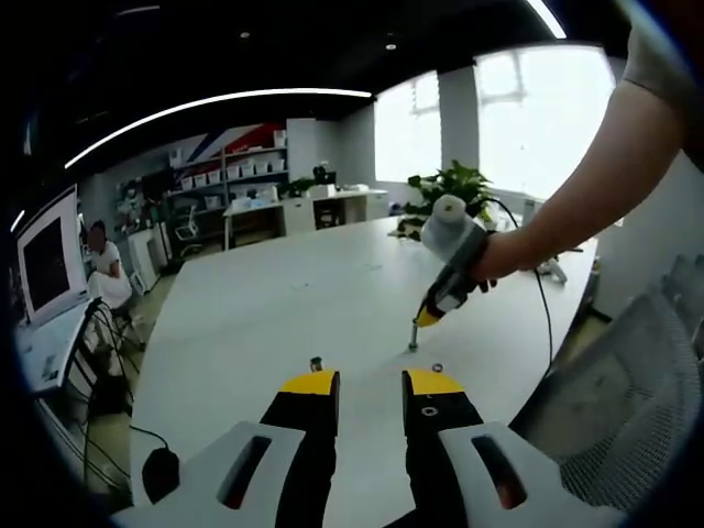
By my estimate, the surface at (x=358, y=90) is 3697 millimeters from the camera.
From the lens, the surface at (x=299, y=343) is about 428 millimeters away.
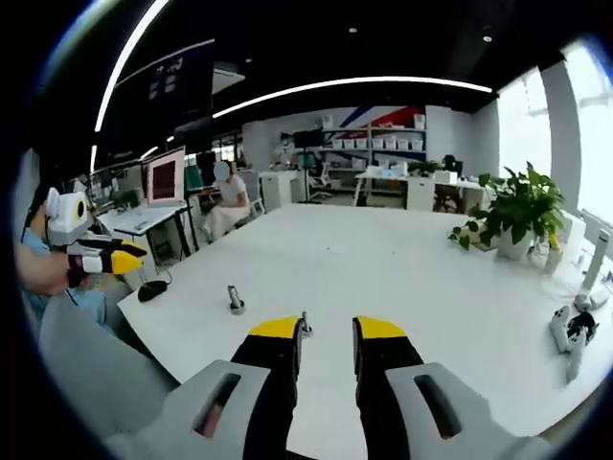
By my estimate, the surface at (x=304, y=233) is 858 millimeters from the camera.
From the lens, the surface at (x=351, y=330) is about 357 millimeters away.
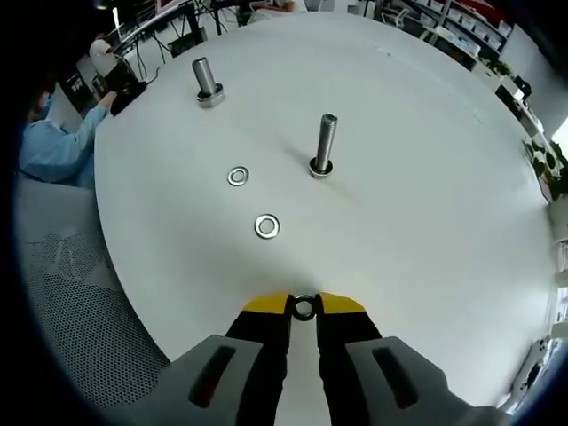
By my estimate, the surface at (x=424, y=81) is 236 millimeters from the camera.
From the lens, the surface at (x=301, y=51) is about 247 millimeters away.
